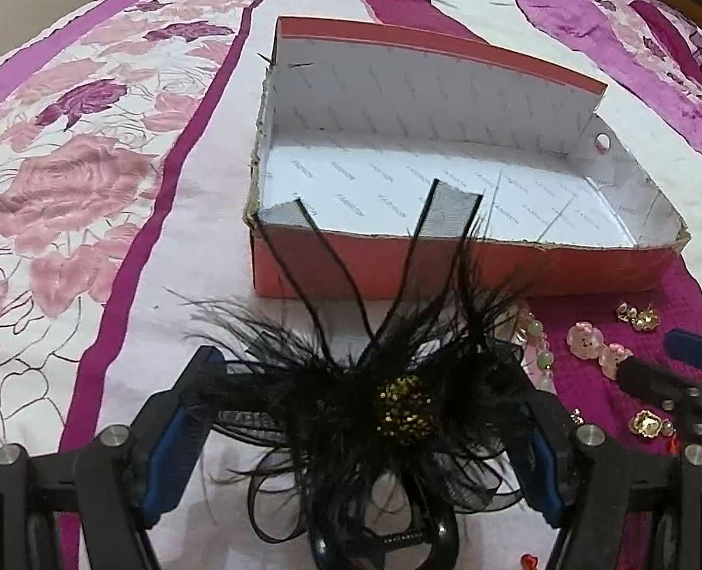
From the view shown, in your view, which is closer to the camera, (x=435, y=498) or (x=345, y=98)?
(x=435, y=498)

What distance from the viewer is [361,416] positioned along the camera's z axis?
8.6 cm

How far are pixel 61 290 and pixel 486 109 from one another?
320 millimetres

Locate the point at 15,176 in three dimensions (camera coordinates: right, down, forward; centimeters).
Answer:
(-25.5, -7.6, 22.0)

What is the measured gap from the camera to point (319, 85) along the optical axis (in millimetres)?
262

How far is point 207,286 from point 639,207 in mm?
309

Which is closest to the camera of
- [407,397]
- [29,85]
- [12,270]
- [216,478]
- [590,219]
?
[407,397]

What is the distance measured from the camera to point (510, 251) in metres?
0.172

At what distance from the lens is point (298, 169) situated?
25.5cm

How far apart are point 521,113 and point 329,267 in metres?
0.233

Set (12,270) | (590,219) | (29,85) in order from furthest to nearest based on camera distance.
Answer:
(29,85), (590,219), (12,270)

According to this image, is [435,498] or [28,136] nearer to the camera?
[435,498]

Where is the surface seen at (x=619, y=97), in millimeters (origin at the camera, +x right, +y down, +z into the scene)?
(438, -292, 498)

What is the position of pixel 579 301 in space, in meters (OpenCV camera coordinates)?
(0.136, 0.012, 0.215)

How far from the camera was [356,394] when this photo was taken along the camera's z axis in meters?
0.087

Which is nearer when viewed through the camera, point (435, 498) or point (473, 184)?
point (435, 498)

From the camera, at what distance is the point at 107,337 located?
0.531 feet

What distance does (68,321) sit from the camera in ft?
0.533

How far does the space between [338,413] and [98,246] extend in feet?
0.599

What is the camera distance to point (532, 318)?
0.202m

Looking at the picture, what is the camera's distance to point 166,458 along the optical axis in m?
0.070

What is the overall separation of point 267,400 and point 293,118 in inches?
9.57

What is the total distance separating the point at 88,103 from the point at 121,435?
335 millimetres
